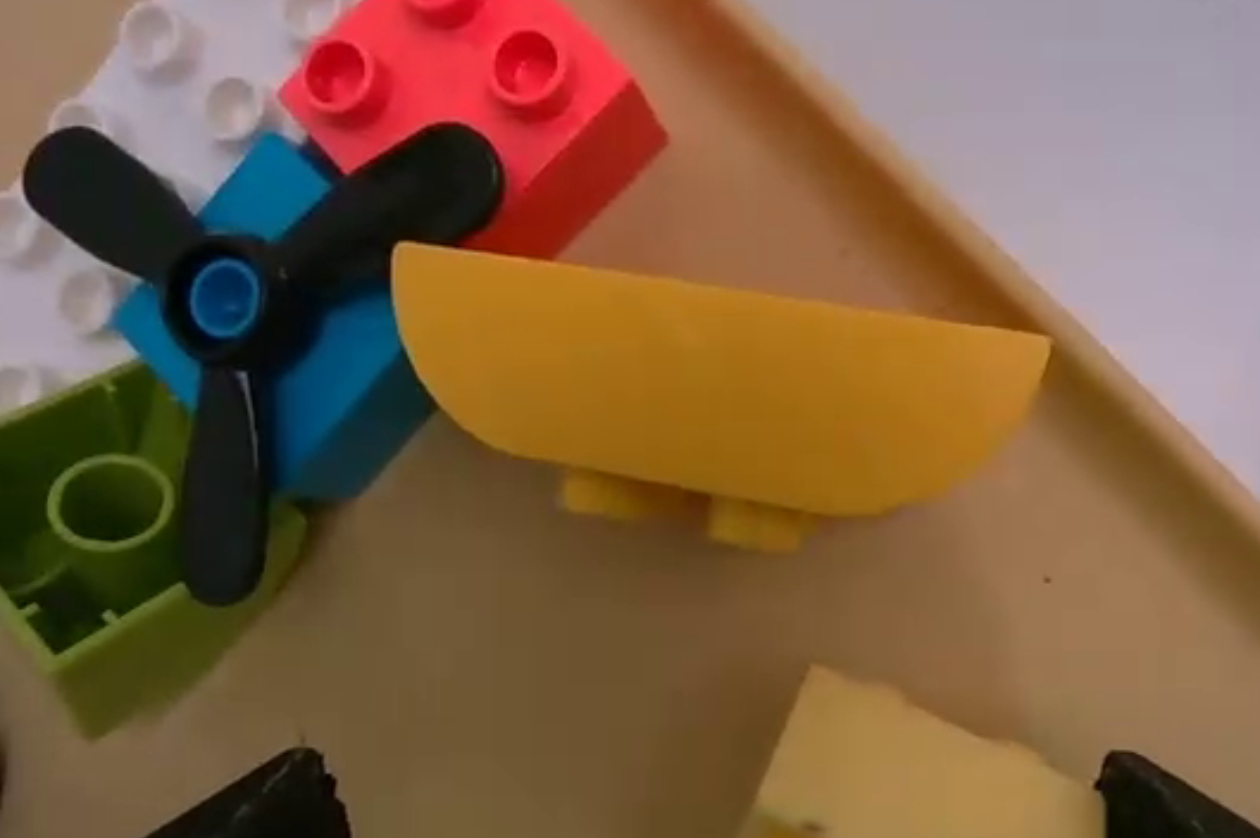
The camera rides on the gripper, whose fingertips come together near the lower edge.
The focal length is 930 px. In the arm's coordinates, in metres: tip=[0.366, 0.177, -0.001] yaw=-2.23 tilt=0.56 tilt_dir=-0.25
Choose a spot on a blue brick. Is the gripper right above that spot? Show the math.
Blue brick: at (351, 398)
Going straight down, the gripper lands at: (754, 747)
Error right in the image ≈ -0.043 m
Error up in the image ≈ 0.044 m
Image right, in the arm's axes = (cos(yaw), sin(yaw)) = (cos(-2.23), sin(-2.23)) = (-0.612, -0.790)
Image up, in the arm's axes = (-sin(yaw), cos(yaw)) = (0.790, -0.612)
Move = error right × image right + error up × image up = -0.043 × (-0.612, -0.790) + 0.044 × (0.790, -0.612) = (0.061, 0.007) m
New position = tip + move = (0.366, 0.177) + (0.061, 0.007) = (0.427, 0.184) m
Distance to move = √(0.061² + 0.007²) = 0.061 m
Lined up (within 0.02 m)? 0.061 ≥ 0.02, so no
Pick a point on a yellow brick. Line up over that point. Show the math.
Yellow brick: at (908, 820)
Going straight down, the gripper lands at: (754, 747)
Error right in the image ≈ 0.020 m
Error up in the image ≈ 0.003 m
Image right, in the arm's axes = (cos(yaw), sin(yaw)) = (cos(-2.23), sin(-2.23)) = (-0.612, -0.790)
Image up, in the arm's axes = (-sin(yaw), cos(yaw)) = (0.790, -0.612)
Move = error right × image right + error up × image up = 0.020 × (-0.612, -0.790) + 0.003 × (0.790, -0.612) = (-0.010, -0.018) m
New position = tip + move = (0.366, 0.177) + (-0.010, -0.018) = (0.356, 0.159) m
Distance to move = √((-0.010)² + (-0.018)²) = 0.021 m
Lined up already (within 0.02 m)? 0.021 ≥ 0.02, so no
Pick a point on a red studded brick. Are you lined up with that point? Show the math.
Red studded brick: at (494, 82)
Going straight down, the gripper lands at: (754, 747)
Error right in the image ≈ -0.022 m
Error up in the image ≈ 0.078 m
Image right, in the arm's axes = (cos(yaw), sin(yaw)) = (cos(-2.23), sin(-2.23)) = (-0.612, -0.790)
Image up, in the arm's axes = (-sin(yaw), cos(yaw)) = (0.790, -0.612)
Move = error right × image right + error up × image up = -0.022 × (-0.612, -0.790) + 0.078 × (0.790, -0.612) = (0.075, -0.030) m
New position = tip + move = (0.366, 0.177) + (0.075, -0.030) = (0.441, 0.147) m
Distance to move = √(0.075² + (-0.030)²) = 0.081 m
Lined up (within 0.02 m)? 0.081 ≥ 0.02, so no
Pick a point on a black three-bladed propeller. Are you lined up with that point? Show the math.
Black three-bladed propeller: at (232, 365)
Going straight down, the gripper lands at: (754, 747)
Error right in the image ≈ -0.053 m
Error up in the image ≈ 0.047 m
Image right, in the arm's axes = (cos(yaw), sin(yaw)) = (cos(-2.23), sin(-2.23)) = (-0.612, -0.790)
Image up, in the arm's axes = (-sin(yaw), cos(yaw)) = (0.790, -0.612)
Move = error right × image right + error up × image up = -0.053 × (-0.612, -0.790) + 0.047 × (0.790, -0.612) = (0.070, 0.013) m
New position = tip + move = (0.366, 0.177) + (0.070, 0.013) = (0.436, 0.190) m
Distance to move = √(0.070² + 0.013²) = 0.071 m
Lined up (within 0.02 m)? 0.071 ≥ 0.02, so no
